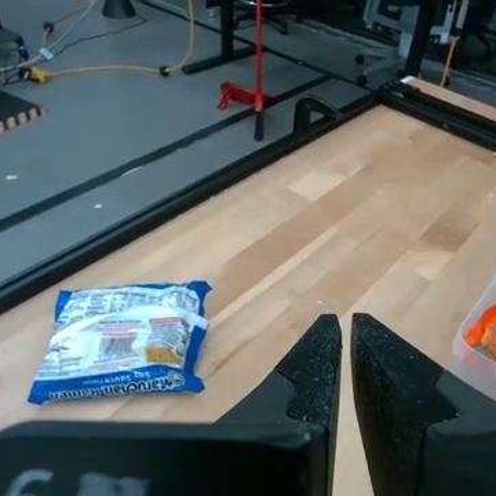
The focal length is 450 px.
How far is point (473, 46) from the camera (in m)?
3.37
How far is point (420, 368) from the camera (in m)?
0.07
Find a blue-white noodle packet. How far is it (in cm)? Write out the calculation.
Location: (128, 328)
Edge pixels: (48, 347), (204, 335)
Size in the image = sqrt((204 - 48)**2 + (347 - 335)**2) = 156 px
Actual size ~ 12.4 cm
Distance from the camera = focal length * actual size / size in the image = 450 * 12.4 / 156 = 35.8 cm
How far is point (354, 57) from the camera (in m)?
3.11
